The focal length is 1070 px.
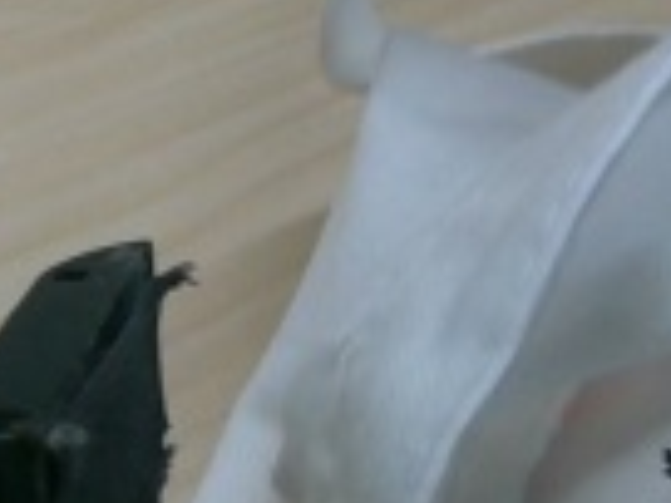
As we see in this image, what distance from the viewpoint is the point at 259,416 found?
6.59 inches

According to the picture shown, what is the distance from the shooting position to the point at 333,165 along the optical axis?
21.5 cm

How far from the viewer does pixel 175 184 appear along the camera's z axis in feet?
0.679

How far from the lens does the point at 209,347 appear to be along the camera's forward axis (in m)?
0.186

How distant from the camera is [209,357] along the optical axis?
185mm

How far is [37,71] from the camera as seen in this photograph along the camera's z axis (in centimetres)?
22.0

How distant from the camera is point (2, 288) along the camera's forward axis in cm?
18.8

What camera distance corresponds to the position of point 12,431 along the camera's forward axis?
70 millimetres

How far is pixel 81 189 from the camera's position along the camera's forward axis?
20.3cm
